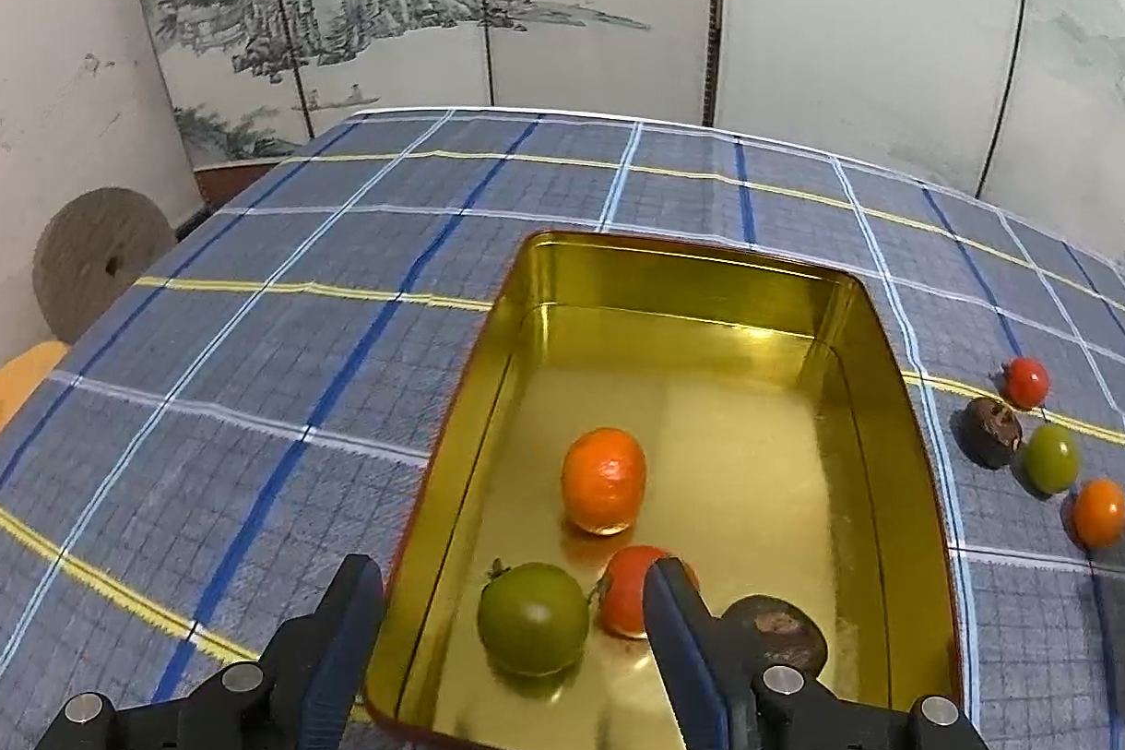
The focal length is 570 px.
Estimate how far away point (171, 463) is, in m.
0.253
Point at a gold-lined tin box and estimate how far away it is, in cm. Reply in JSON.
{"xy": [692, 312], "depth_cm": 28.9}
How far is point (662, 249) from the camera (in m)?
0.268
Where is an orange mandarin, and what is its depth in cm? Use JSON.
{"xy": [602, 480], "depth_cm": 19.3}
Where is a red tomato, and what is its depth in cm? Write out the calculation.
Position in the image: (625, 590)
Endpoints: (614, 633), (640, 544)
Size in the image = √((640 − 614)² + (633 − 544)²) = 93 px
Physical size ≈ 3.0 cm
Distance from the camera = focal length × physical size ÷ size in the image = 570 × 3.0 ÷ 93 = 18.4 cm
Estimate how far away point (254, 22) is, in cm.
101.9
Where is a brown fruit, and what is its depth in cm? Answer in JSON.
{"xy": [775, 630], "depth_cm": 15.6}
